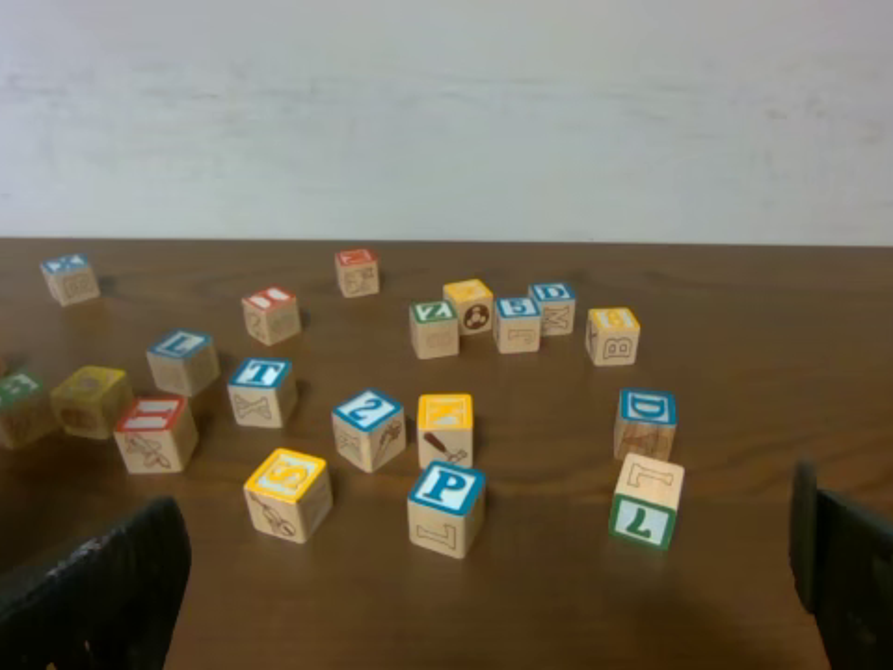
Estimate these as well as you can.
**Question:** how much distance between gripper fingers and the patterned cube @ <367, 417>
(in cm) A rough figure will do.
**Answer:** 25 cm, roughly.

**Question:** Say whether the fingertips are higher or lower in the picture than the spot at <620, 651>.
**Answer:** The fingertips are higher in the picture.

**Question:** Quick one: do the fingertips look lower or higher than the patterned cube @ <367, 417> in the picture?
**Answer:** The fingertips are lower in the picture.

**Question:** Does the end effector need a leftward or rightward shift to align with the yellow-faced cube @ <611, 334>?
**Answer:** Easy: right.

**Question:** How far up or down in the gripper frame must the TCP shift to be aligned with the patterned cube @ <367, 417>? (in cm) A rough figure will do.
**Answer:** Shift 11 cm down.

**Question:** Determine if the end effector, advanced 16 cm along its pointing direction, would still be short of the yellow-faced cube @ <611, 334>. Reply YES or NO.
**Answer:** YES

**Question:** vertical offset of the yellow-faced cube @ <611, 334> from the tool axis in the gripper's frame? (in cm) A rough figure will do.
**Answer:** The gripper should go 11 cm down.

